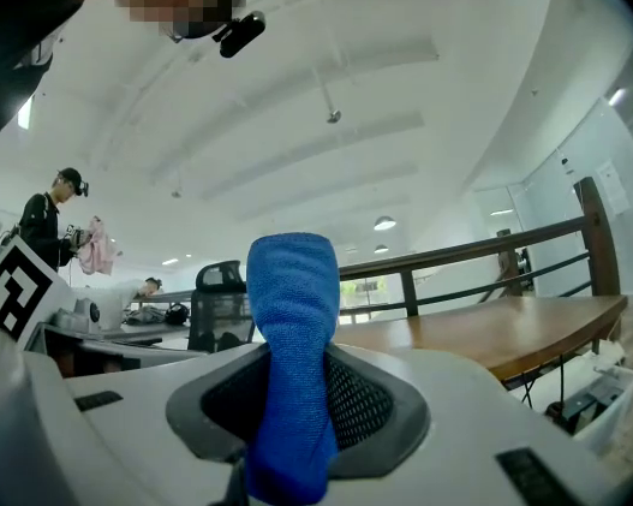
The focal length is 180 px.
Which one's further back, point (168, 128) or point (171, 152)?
Point (171, 152).
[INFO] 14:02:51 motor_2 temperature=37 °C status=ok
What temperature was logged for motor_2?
37 °C
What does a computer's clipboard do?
It temporarily holds copied or cut data so that it can be pasted elsewhere.
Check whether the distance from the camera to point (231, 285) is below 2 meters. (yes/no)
Yes.
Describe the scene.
A wide-angle view shows a bright indoor room with a white ceiling, seen from low down. A blue cloth is held upright in front of a dark gripper, with a brown wooden bench on the right. On the left, a person in dark clothes and a cap holds something pink, and another person leans over farther back.
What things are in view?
Blue cloth, gripper, wooden bench, office chair, people, ceiling lights
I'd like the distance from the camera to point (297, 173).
Approximately 3.90 meters.
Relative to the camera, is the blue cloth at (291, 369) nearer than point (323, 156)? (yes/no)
Yes.
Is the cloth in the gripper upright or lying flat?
Upright
